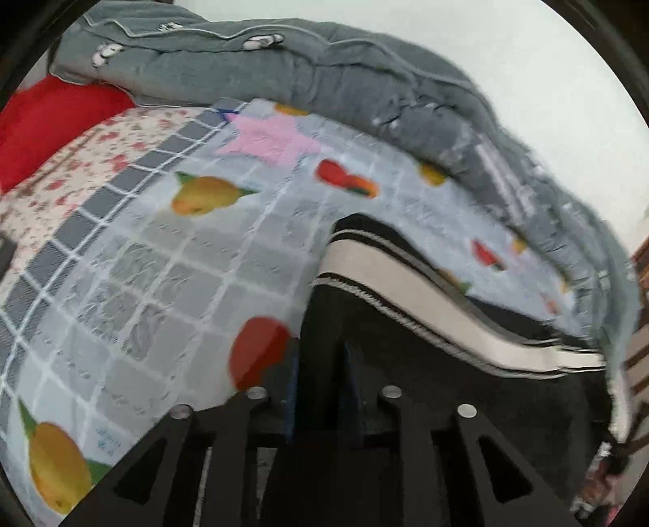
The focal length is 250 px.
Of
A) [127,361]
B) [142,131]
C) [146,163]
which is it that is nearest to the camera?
[127,361]

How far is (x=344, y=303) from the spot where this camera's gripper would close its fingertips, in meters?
0.027

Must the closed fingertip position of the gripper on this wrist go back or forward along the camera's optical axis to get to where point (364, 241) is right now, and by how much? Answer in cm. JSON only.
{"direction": "forward", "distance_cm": 3.4}

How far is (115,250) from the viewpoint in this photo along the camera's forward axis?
13.2cm

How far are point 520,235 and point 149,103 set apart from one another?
0.738m

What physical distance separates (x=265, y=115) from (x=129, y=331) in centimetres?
31.6

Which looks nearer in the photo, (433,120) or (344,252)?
(344,252)

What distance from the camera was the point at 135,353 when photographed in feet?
0.344

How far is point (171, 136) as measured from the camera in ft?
0.758

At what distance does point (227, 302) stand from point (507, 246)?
0.460m

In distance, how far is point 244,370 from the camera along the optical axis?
12.4cm

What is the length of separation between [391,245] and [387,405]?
0.392 ft

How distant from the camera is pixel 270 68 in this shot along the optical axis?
0.284m

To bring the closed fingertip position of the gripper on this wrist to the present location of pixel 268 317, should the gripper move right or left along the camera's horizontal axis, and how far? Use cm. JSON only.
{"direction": "left", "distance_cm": 3.1}

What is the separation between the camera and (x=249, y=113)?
0.282 meters

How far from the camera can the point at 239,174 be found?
222mm

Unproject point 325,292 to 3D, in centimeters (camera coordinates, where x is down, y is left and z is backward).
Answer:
(0.7, -0.2, -14.0)

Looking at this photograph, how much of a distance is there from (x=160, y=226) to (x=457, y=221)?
37.2 cm

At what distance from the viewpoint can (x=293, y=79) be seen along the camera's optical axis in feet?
1.012

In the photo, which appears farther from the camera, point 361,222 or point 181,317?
point 361,222

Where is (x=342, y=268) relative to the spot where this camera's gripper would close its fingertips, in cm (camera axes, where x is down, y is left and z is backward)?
(-4.2, -1.3, -2.2)

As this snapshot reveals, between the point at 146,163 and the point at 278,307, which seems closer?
the point at 278,307

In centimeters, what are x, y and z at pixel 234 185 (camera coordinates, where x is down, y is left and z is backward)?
(-8.9, 8.0, -21.0)

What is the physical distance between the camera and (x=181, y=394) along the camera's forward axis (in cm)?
10.4

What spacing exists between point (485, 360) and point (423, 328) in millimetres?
69

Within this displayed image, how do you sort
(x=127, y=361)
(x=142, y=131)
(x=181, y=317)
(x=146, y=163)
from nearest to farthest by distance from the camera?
(x=127, y=361), (x=181, y=317), (x=146, y=163), (x=142, y=131)

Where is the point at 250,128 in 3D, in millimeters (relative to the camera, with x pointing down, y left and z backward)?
(-199, 92, -273)
